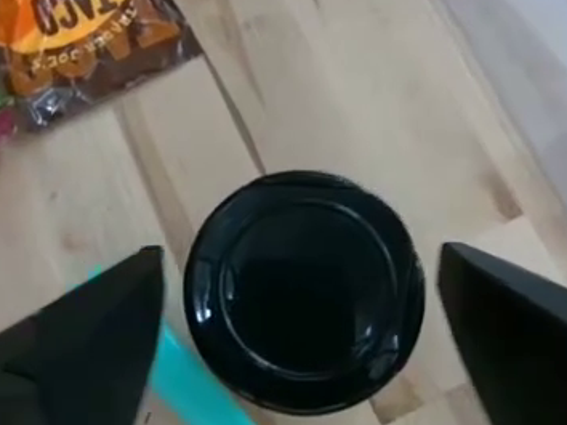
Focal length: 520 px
Operator: What's the actual width across the black lid @ <305, 289>?
Robot: 43 mm
Operator: Distance of the black lid @ <305, 289> from the lens?
Robot: 94 mm
